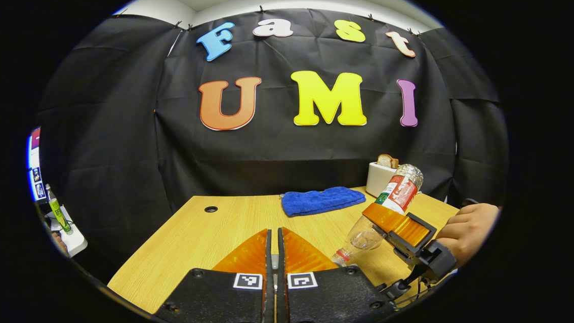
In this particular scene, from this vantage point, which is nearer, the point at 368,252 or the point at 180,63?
the point at 368,252

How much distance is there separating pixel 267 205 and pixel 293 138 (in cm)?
33.0

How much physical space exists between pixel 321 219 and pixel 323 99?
552mm

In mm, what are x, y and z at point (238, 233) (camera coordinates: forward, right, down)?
(405, -136, 235)

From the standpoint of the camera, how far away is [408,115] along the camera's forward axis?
2.083 ft

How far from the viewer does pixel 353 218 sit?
48.2 centimetres

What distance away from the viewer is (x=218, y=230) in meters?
0.41

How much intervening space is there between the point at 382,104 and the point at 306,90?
38.5 centimetres

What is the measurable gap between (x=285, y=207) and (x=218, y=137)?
436 millimetres

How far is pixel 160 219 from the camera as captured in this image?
573mm

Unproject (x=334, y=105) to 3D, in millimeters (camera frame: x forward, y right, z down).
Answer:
(662, 214, -282)

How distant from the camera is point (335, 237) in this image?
1.275ft

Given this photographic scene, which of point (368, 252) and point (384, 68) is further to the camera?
point (384, 68)

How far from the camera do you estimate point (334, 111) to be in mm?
666

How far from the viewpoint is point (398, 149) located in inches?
27.16

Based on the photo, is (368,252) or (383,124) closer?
(368,252)

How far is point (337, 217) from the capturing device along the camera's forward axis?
1.644ft
